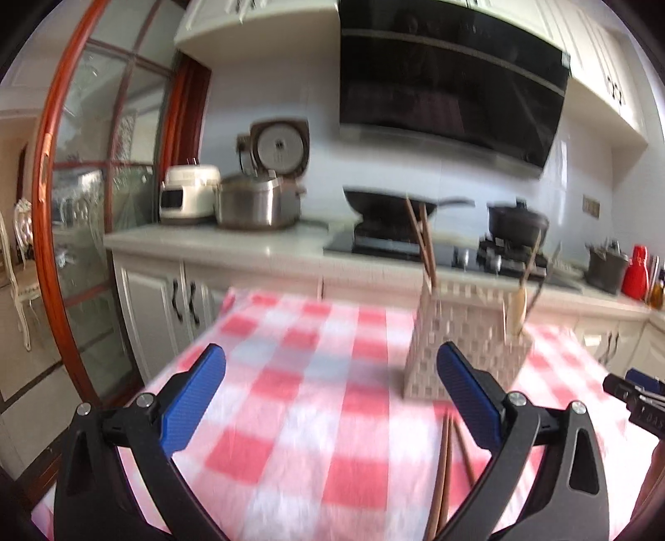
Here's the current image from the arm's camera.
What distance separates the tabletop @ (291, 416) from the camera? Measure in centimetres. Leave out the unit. 25.2
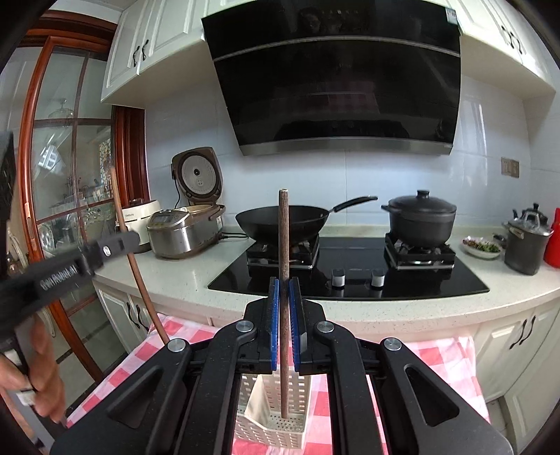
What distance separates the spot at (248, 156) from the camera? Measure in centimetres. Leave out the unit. 97.1
